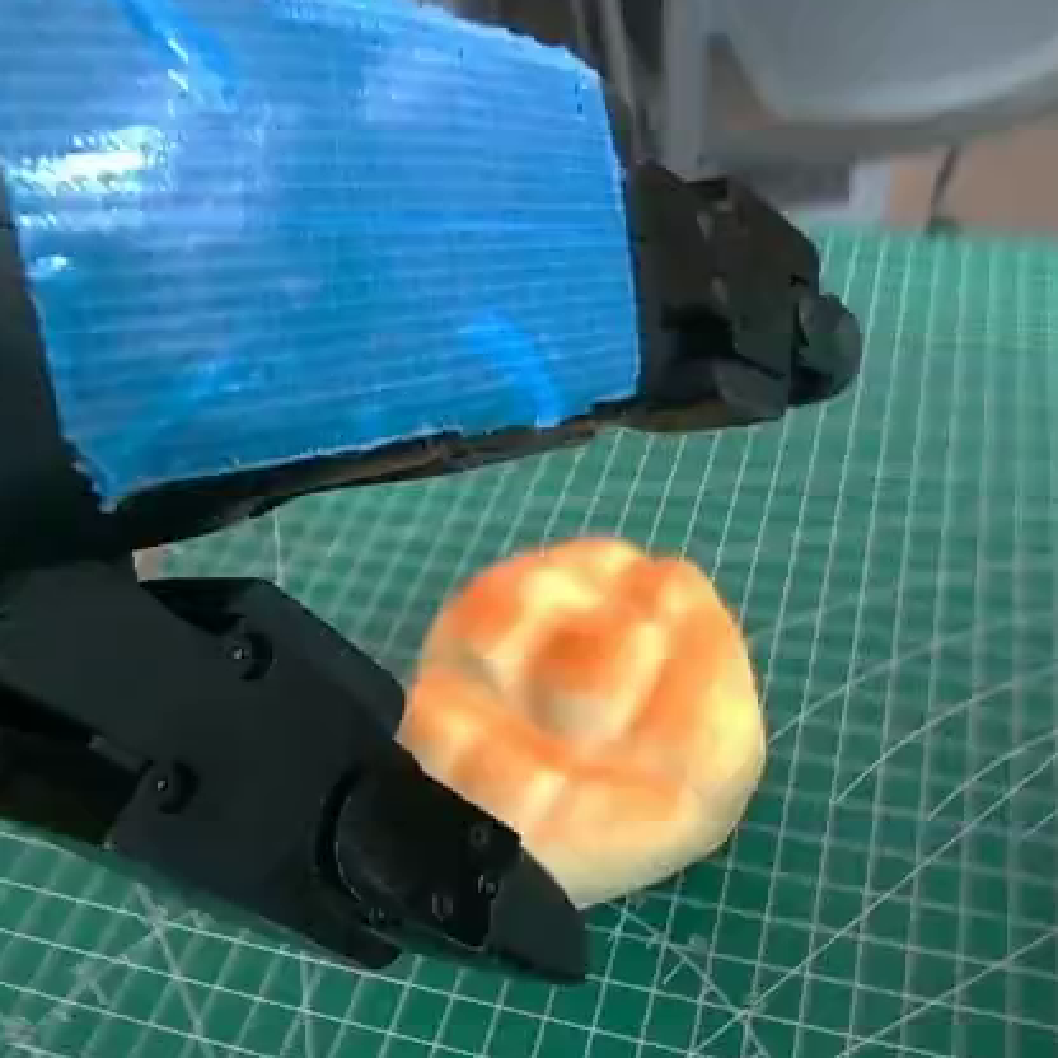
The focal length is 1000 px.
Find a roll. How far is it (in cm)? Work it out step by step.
Location: (588, 713)
Endpoints: (467, 583), (735, 824)
Apparent span = sqrt((735 - 467)**2 + (824 - 583)**2) = 360 px
True span ~ 7.3 cm
Distance from the camera = focal length * true span / apparent span = 1000 * 7.3 / 360 = 20.3 cm
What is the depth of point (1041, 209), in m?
1.478
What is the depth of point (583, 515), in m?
0.274
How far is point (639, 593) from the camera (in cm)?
20.2
